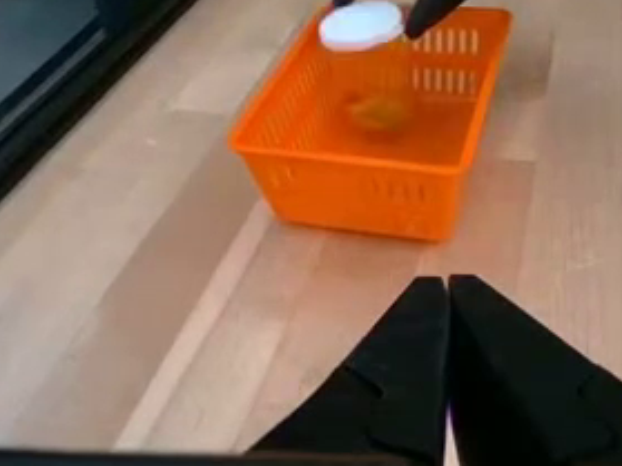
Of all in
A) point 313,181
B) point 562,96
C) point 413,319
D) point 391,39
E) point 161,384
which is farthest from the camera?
point 562,96

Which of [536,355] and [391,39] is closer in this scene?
[536,355]

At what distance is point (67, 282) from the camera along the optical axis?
357mm

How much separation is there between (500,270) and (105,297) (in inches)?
7.24

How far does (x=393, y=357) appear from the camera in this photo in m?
0.08

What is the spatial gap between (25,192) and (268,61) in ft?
0.60

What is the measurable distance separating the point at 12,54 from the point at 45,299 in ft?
7.46

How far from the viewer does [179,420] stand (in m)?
0.29

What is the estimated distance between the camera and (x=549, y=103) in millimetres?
420

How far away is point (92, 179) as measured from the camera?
417 millimetres

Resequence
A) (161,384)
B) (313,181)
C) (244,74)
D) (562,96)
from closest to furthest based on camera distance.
(161,384) → (313,181) → (562,96) → (244,74)

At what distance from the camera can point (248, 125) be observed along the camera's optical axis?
1.147 feet

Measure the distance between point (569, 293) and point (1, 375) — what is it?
0.25m

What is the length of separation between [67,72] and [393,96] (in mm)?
218

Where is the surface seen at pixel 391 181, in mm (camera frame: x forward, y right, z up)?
(319, 36, 23)

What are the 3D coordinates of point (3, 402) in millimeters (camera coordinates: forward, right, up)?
(309, -126, -69)

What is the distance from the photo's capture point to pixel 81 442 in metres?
0.29

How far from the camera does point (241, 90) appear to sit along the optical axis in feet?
1.55

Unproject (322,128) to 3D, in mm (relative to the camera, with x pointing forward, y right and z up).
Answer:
(415, 7, 61)

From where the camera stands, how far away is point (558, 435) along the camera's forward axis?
6.0cm

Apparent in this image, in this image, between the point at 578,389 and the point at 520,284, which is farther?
the point at 520,284

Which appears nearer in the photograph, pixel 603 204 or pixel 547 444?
pixel 547 444

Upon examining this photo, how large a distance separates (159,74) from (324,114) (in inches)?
5.71
